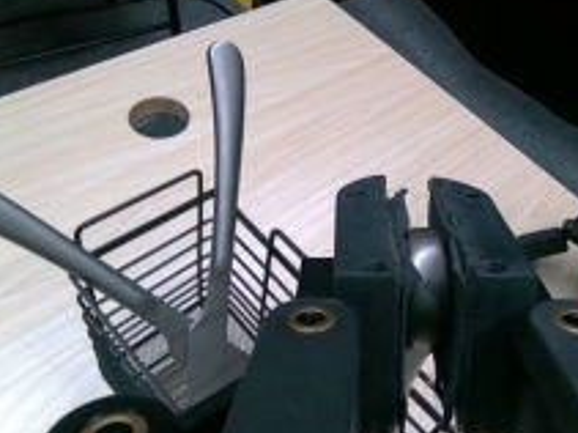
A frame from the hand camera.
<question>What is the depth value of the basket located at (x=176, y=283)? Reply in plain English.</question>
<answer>Somewhere near 41.2 cm.</answer>
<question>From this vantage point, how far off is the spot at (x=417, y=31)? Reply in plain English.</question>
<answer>The spot at (x=417, y=31) sits about 155.2 cm away.</answer>
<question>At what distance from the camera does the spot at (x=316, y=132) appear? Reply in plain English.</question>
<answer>That's 51.3 cm.</answer>
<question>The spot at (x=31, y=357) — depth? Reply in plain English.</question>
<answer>It's about 37.7 cm away.</answer>
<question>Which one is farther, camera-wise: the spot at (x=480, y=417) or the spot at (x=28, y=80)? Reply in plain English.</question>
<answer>Looks like the spot at (x=28, y=80).</answer>
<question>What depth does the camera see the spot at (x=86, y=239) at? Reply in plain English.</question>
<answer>Depth: 43.0 cm.</answer>
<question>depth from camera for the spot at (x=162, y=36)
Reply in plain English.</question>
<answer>Its depth is about 150.7 cm.</answer>
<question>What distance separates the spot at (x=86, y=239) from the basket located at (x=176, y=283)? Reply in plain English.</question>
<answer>I get 7.3 cm.</answer>
